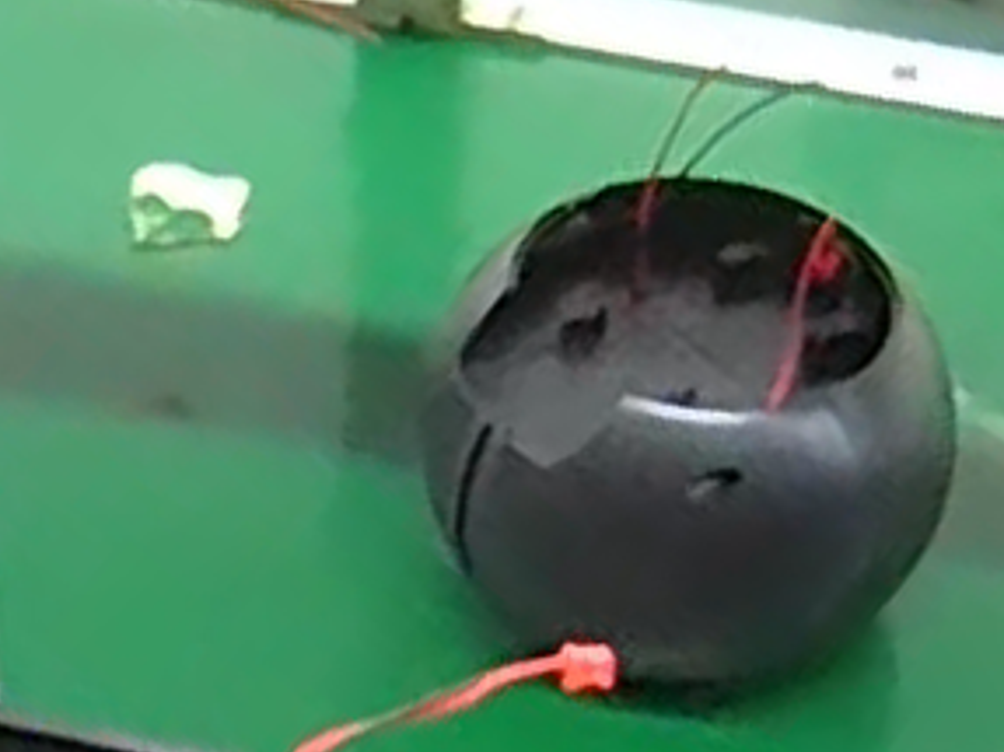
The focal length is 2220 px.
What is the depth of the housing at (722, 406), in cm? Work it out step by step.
Endpoints: (425, 436), (956, 436)
Real size ≈ 13.5 cm
Size in the image = 956 - 425 = 531 px
Depth = focal length · real size / size in the image = 2220 · 13.5 / 531 = 56.4 cm
